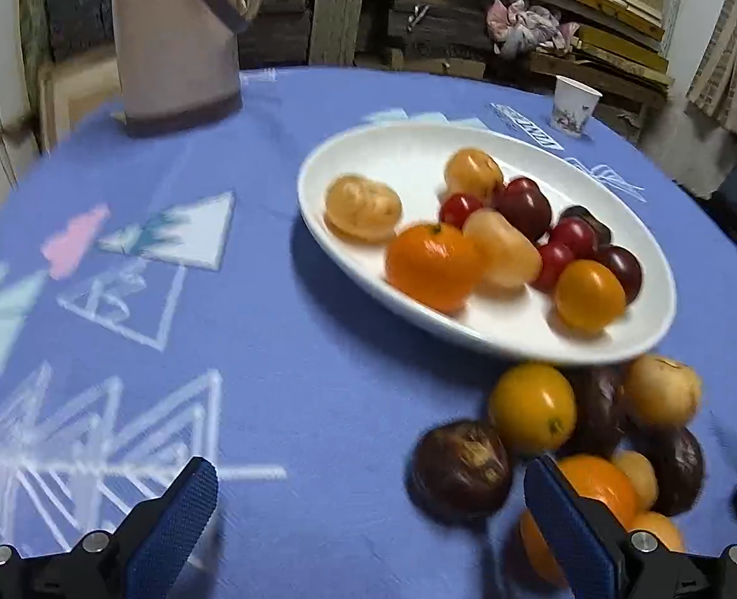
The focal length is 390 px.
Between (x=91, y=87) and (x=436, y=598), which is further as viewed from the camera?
(x=91, y=87)

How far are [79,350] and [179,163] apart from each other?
0.728 ft

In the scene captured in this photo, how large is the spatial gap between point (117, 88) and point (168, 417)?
1.381 m

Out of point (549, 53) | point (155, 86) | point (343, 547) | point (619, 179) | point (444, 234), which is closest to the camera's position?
point (343, 547)

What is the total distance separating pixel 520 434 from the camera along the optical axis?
13.3cm

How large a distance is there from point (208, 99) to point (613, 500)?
49.4cm

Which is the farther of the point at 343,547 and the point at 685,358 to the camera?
the point at 685,358

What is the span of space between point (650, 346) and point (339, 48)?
4.644 ft

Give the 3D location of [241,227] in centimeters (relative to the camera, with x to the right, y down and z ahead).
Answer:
(-8.5, -5.0, 25.0)

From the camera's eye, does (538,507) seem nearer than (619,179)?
Yes

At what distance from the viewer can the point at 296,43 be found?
1151mm

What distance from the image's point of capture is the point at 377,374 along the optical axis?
0.175 m

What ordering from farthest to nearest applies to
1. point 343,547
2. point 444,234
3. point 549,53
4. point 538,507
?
point 549,53 → point 444,234 → point 343,547 → point 538,507

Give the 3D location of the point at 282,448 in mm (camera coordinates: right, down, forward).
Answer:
(-35, 59, 145)

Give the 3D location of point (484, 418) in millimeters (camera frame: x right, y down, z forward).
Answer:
(52, 52, 162)

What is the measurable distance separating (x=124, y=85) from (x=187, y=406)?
418 millimetres

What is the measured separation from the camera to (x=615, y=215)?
270 mm

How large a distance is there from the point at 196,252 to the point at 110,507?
0.528 feet

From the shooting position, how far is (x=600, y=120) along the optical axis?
4.238 ft

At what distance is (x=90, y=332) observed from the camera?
17.8 centimetres

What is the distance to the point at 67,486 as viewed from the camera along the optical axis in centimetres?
11.7

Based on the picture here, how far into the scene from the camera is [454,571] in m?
0.113

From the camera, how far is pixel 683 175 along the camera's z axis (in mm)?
1236
